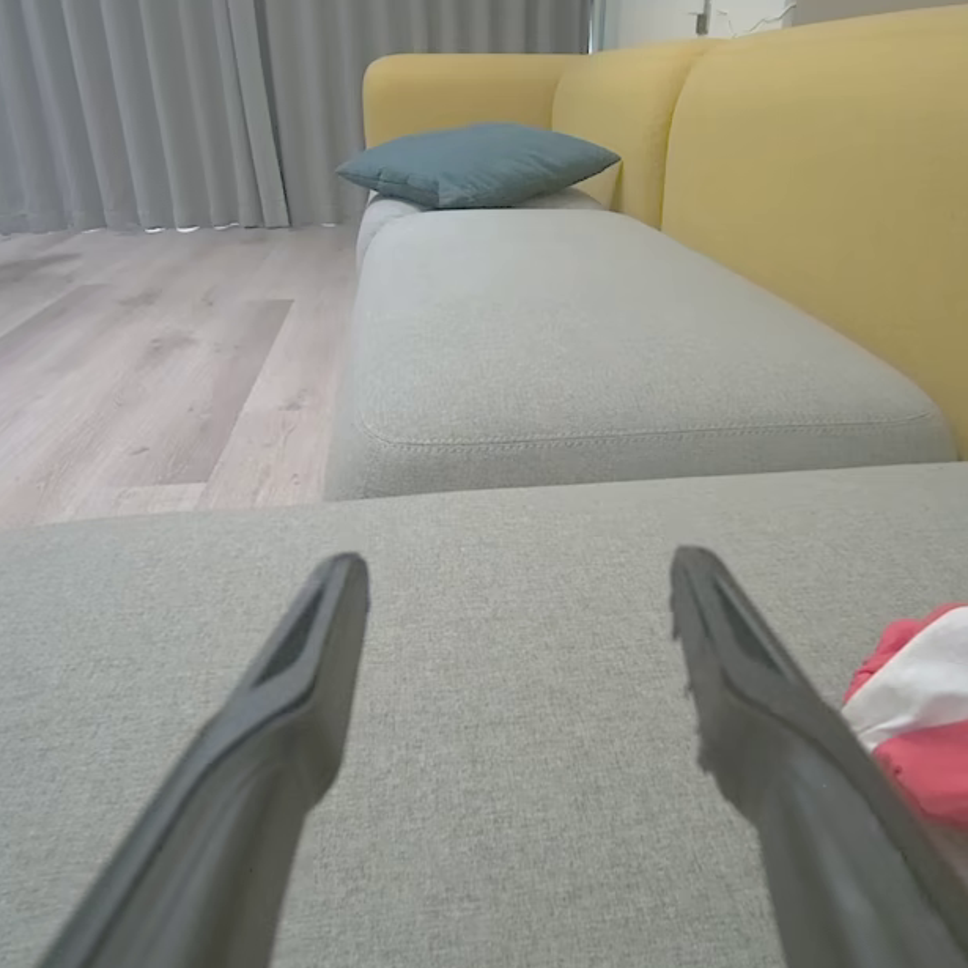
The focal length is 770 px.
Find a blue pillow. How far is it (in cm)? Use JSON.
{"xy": [490, 164], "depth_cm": 161.5}
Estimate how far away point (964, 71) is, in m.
0.73
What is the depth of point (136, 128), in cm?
327.4
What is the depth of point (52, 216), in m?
3.41
